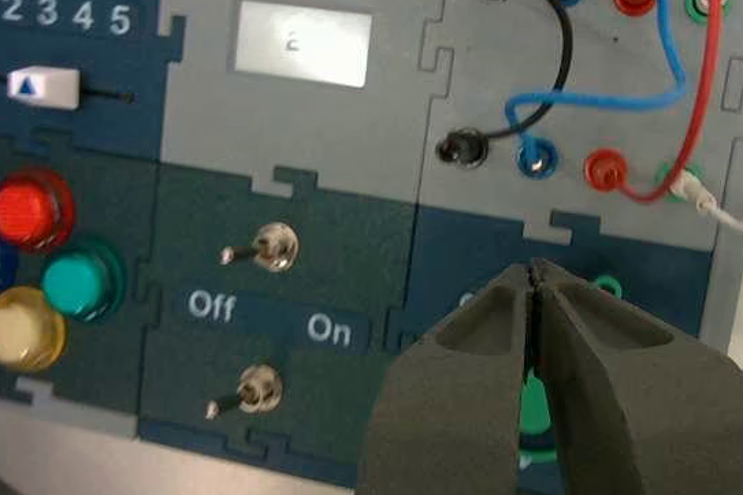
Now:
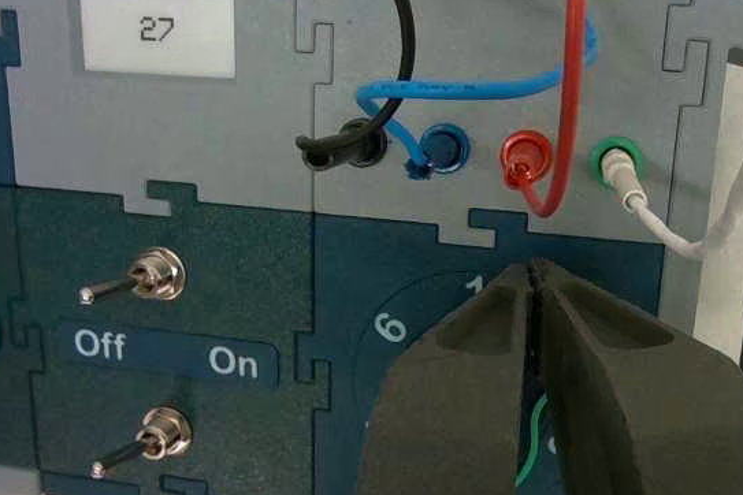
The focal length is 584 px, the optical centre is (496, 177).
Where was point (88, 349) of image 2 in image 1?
[200, 309]
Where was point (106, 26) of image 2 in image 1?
[258, 36]
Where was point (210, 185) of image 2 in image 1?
[329, 174]
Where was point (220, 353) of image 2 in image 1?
[319, 320]
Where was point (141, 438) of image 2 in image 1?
[241, 390]
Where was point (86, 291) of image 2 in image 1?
[228, 251]
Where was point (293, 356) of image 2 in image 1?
[383, 327]
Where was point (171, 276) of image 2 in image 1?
[287, 249]
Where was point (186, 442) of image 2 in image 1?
[278, 398]
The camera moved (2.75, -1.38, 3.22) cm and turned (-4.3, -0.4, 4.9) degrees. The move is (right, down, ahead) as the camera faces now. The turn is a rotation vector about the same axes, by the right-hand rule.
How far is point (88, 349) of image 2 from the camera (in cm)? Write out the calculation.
Same point in image 1: (200, 309)
Lens distortion: small
Corrected for the turn = (200, 309) rotated by (4.3, 0.4, -4.9) degrees = (220, 287)
Parallax in x = 220 - 88 = 132 px
Pixels from centre = 220 - 496 = -276 px
Depth = (focal length · move right - pixels from centre · move ahead) / parallax = (584 · 2.75 - (-276) · 3.22) / 132 = (1606 - (-888.72)) / 132 = 2494.72 / 132 = 18.9 cm
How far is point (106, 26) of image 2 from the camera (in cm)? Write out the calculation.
Same point in image 1: (258, 36)
Lens distortion: small
Corrected for the turn = (258, 36) rotated by (4.3, 0.4, -4.9) degrees = (245, 10)
Parallax in x = 245 - 106 = 139 px
Pixels from centre = 245 - 496 = -251 px
Depth = (focal length · move right - pixels from centre · move ahead) / parallax = (584 · 2.75 - (-251) · 3.22) / 139 = (1606 - (-808.22)) / 139 = 2414.22 / 139 = 17.4 cm
